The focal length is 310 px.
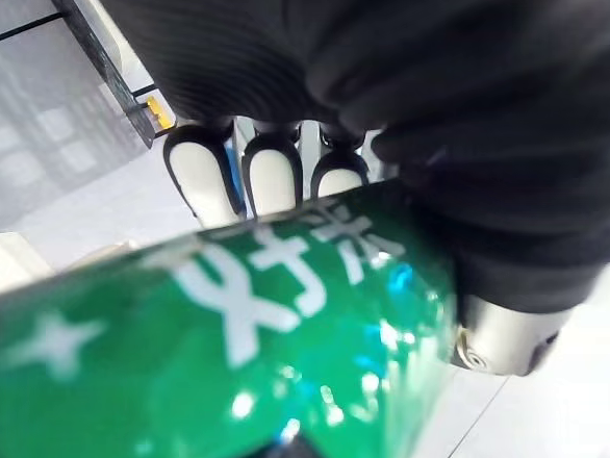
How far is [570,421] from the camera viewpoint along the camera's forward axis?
2.797 ft

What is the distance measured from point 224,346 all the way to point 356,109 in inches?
1.91

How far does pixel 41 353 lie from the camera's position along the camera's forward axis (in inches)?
1.76

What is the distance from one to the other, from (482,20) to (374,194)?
4.2cm

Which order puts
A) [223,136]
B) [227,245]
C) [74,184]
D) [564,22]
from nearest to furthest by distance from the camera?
[564,22] → [227,245] → [223,136] → [74,184]

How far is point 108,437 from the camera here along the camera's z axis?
0.038m

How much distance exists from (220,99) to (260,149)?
2.2 centimetres

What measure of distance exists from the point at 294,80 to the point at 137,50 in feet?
0.116

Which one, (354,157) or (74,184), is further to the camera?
(74,184)

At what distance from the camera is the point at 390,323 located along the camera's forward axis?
61mm

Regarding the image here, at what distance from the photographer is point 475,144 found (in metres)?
0.052

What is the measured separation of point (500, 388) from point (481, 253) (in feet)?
3.831

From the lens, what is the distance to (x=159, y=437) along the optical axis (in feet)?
0.130

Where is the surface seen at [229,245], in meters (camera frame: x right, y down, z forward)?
(-0.015, 0.003, 0.062)

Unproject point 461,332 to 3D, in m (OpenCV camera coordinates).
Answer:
(0.041, 0.027, 0.079)

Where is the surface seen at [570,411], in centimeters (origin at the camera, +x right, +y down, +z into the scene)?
(78.2, 53.8, 86.4)

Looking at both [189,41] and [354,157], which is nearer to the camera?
[189,41]

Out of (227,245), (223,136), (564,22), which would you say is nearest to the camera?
(564,22)

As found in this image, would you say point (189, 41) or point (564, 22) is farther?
point (189, 41)

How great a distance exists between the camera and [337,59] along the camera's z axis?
53mm

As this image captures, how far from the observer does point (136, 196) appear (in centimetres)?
43.0

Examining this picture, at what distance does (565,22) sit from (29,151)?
1.623 feet

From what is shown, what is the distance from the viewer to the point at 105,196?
41.5 centimetres
